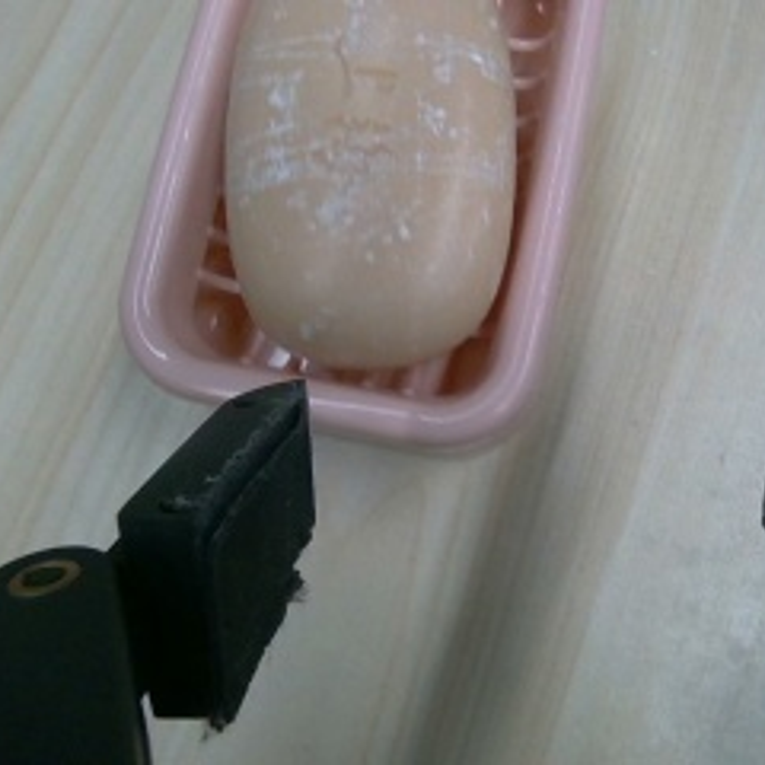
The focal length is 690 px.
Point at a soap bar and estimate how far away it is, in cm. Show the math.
Pixel: (371, 100)
Opposite edges: (227, 184), (511, 184)
Apparent size = 511 - 227 = 284 px
Physical size ≈ 5.4 cm
Depth = focal length * physical size / apparent size = 690 * 5.4 / 284 = 13.1 cm
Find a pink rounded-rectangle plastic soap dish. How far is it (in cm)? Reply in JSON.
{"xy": [441, 406], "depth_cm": 13.2}
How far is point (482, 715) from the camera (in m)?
0.15
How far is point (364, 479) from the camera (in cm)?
16.3
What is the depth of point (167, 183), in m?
0.14
